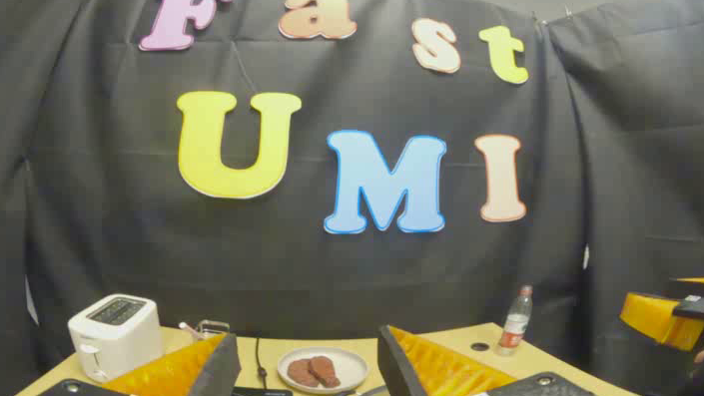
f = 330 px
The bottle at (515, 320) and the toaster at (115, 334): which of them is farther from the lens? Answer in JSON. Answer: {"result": "bottle"}
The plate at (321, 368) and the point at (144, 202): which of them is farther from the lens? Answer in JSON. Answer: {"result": "point at (144, 202)"}
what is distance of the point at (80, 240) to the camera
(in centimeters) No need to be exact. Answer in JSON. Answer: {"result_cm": 69}
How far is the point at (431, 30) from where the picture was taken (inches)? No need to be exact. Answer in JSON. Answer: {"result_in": 37}
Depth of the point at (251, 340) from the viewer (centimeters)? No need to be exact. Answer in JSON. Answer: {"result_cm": 78}
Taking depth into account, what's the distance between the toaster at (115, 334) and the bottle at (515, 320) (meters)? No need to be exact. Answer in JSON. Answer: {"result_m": 0.91}
